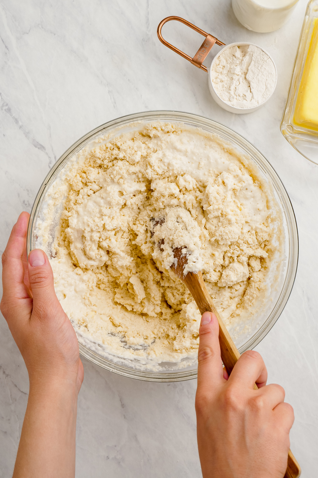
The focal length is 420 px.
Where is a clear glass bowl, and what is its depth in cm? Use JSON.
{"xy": [273, 185], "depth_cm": 40.4}
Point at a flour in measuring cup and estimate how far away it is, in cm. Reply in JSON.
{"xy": [243, 76], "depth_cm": 42.6}
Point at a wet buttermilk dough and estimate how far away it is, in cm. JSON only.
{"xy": [128, 239], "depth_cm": 41.7}
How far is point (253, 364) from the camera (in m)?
0.315
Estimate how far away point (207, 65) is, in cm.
44.5
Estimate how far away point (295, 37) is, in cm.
44.6
